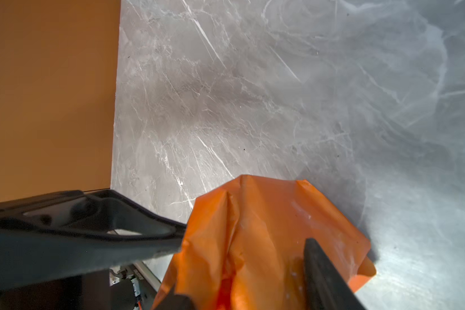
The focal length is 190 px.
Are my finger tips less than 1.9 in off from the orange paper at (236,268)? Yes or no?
yes

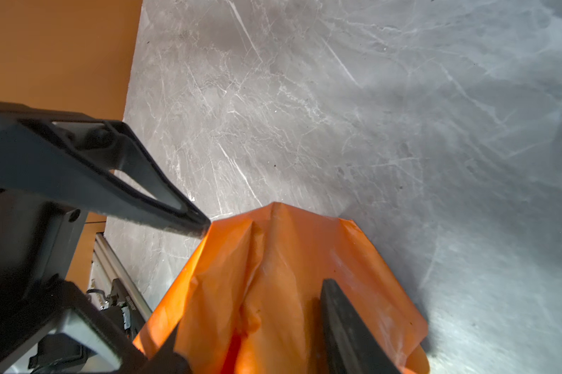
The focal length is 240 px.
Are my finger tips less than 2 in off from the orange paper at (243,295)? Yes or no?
yes

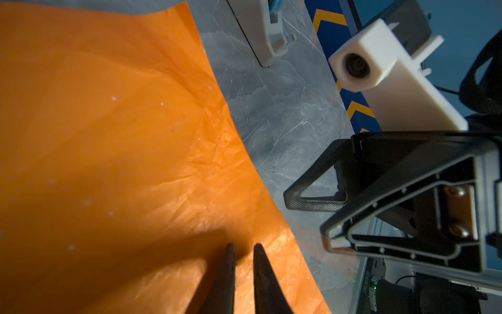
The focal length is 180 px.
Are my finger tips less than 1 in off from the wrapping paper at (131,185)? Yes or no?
no

